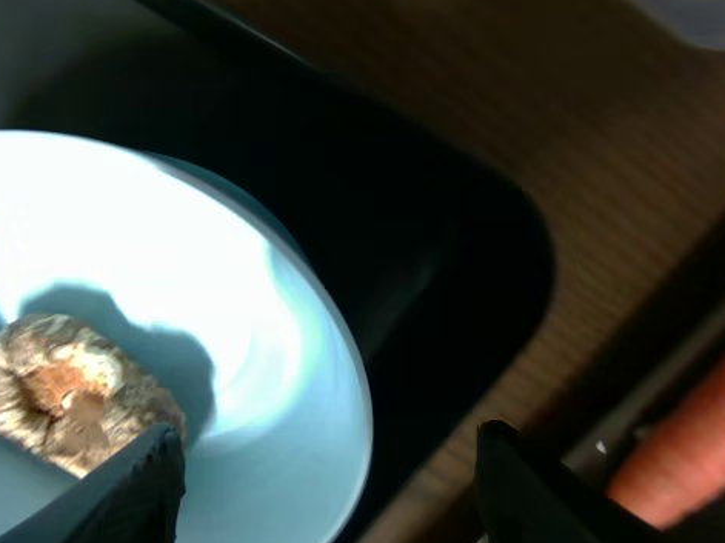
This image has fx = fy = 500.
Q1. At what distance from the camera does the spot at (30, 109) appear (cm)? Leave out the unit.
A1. 11.9

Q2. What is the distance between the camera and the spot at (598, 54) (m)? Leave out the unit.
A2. 0.120

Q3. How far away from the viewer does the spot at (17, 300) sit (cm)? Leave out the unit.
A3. 12.9

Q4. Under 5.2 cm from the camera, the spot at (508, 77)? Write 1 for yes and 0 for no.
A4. 0

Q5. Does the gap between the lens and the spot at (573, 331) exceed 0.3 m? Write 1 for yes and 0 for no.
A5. 0

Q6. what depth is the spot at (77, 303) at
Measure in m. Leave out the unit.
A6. 0.132

